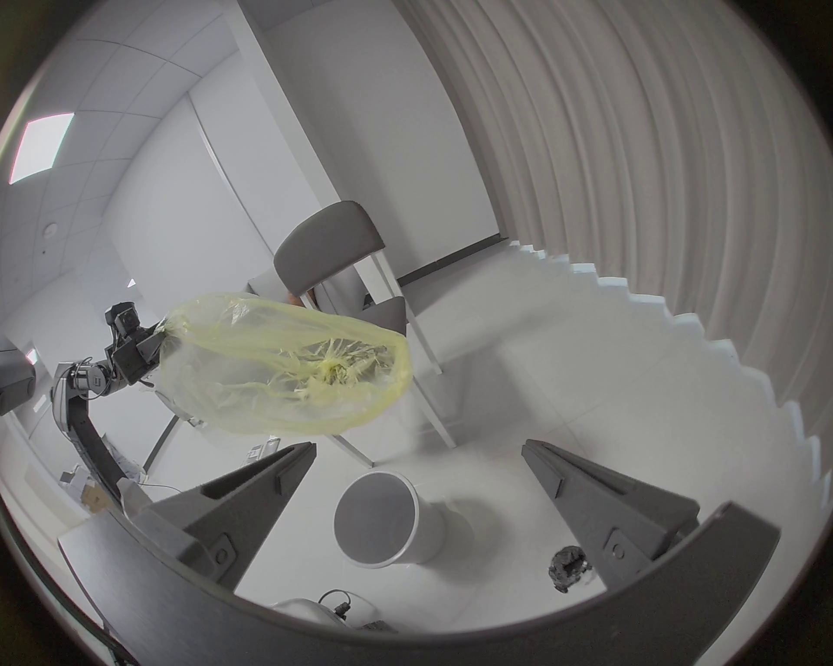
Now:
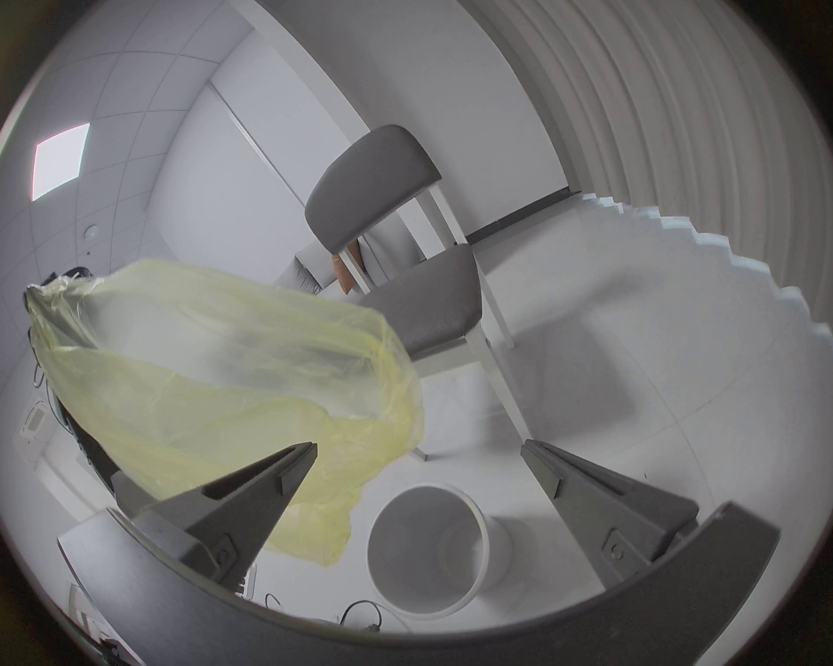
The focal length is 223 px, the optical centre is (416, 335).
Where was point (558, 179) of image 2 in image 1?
[490, 226]
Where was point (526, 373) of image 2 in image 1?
[451, 393]
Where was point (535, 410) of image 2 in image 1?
[457, 421]
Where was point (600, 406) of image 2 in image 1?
[505, 415]
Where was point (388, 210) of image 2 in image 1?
[342, 267]
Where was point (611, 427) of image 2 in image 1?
[514, 429]
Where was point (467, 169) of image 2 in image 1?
[412, 215]
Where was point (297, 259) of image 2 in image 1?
[249, 285]
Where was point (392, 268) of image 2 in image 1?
[341, 304]
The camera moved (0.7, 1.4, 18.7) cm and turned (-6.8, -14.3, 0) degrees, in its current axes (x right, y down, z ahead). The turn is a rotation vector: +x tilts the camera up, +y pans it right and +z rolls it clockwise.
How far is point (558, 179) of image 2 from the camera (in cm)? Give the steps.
In image 1: (490, 226)
Lens distortion: too large to triangulate
Estimated depth ≈ 137.5 cm
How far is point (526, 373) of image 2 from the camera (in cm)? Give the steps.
In image 1: (451, 393)
Lens distortion: too large to triangulate
Estimated depth ≈ 66.8 cm
